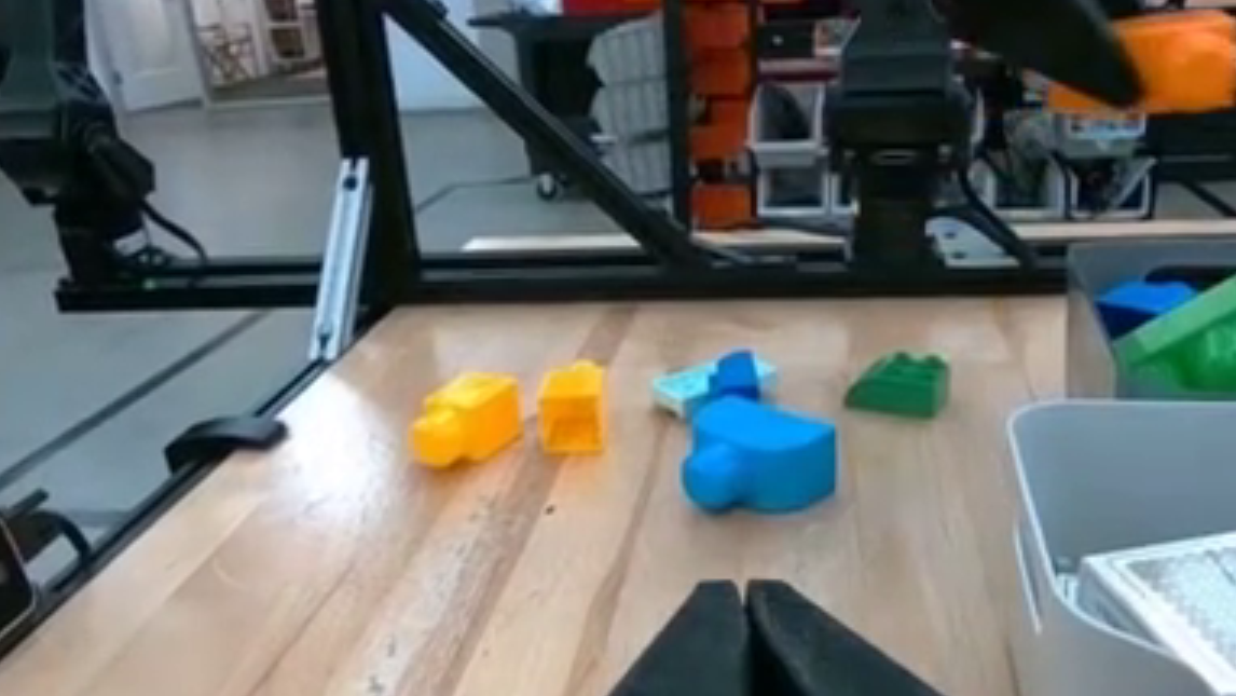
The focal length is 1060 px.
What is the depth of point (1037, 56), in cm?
41.1
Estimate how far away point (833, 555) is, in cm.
43.2
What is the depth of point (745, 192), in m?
2.693
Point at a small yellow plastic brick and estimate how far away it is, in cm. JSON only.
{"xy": [467, 425], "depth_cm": 52.4}
